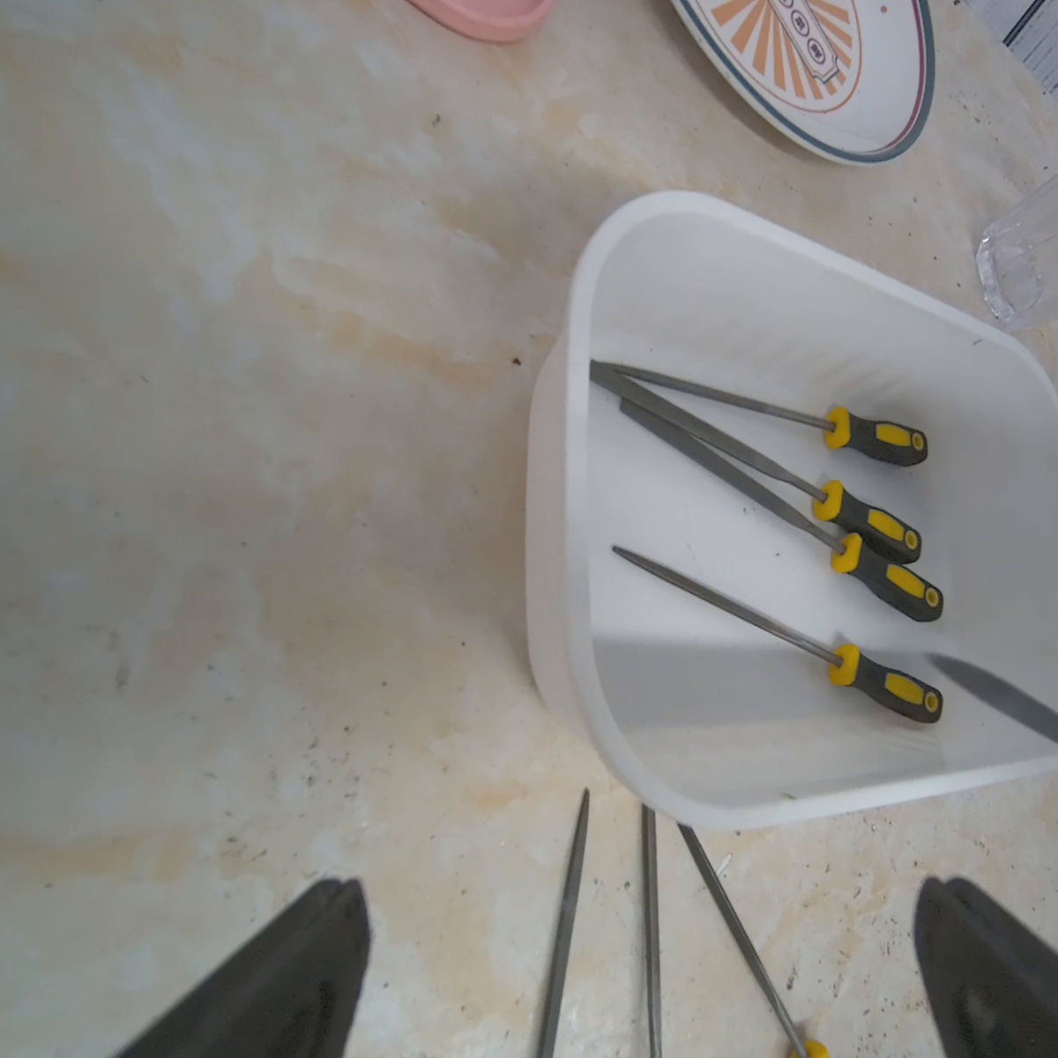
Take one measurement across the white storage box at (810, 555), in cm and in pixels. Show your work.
Physical size ≈ 16.3 cm
Edge pixels: (810, 242), (810, 816)
Apparent size = 816 − 242 = 574 px
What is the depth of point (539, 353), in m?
0.208
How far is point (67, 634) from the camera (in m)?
0.138
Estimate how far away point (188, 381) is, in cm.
15.6
